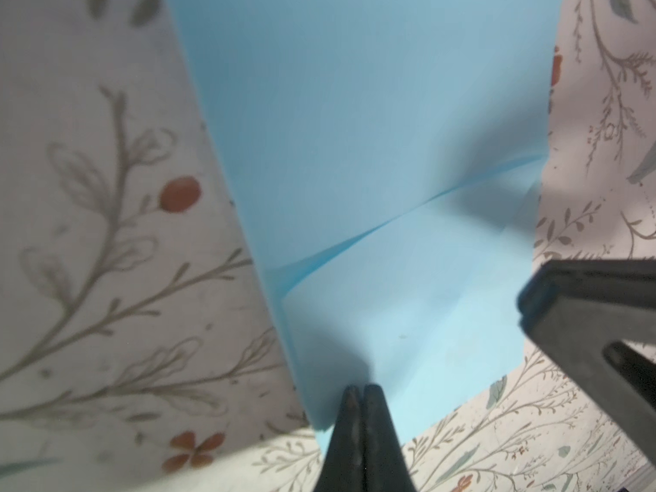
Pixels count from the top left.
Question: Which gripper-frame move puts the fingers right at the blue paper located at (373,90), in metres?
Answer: right: 0.003, up: 0.086 and forward: 0.011

